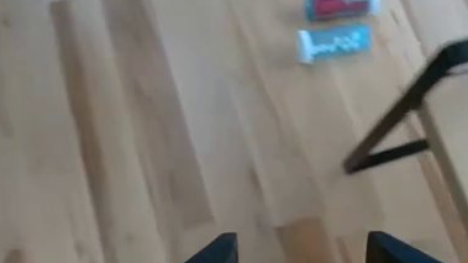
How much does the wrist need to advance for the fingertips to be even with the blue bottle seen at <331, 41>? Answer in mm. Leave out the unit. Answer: 276
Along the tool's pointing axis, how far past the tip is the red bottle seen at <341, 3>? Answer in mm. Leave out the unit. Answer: 292
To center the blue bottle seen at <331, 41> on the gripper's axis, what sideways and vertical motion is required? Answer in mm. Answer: 41 right / 46 up
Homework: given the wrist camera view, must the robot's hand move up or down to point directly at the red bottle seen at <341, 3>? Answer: up
